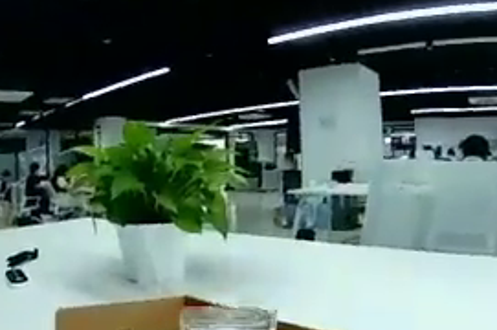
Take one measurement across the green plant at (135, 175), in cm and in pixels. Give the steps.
True size ≈ 32.2 cm
Opposite edges: (78, 164), (224, 192)
Size in the image = √((224 − 78)² + (192 − 164)²) = 149 px
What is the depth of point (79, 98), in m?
5.222
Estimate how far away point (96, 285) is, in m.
0.811
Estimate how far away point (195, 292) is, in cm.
74.3
